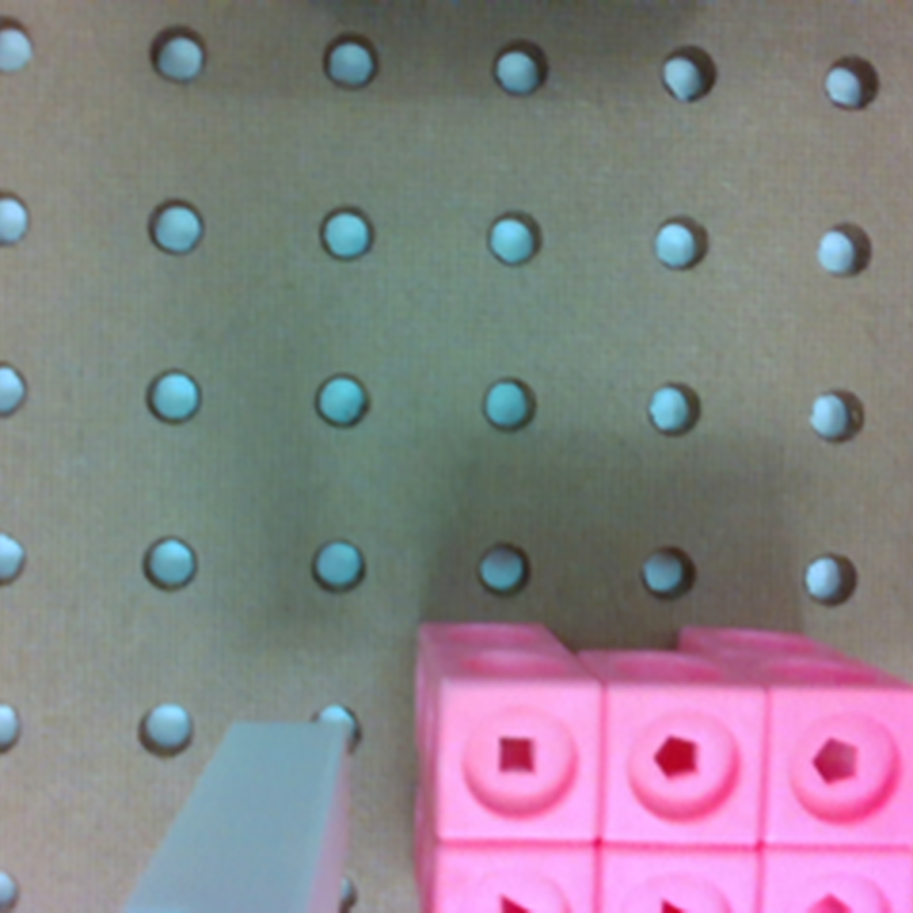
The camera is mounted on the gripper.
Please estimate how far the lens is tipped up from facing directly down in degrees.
6 degrees

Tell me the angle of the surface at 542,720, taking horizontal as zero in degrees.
13 degrees

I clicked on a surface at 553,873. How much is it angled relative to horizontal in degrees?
10 degrees

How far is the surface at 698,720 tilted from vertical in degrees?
78 degrees

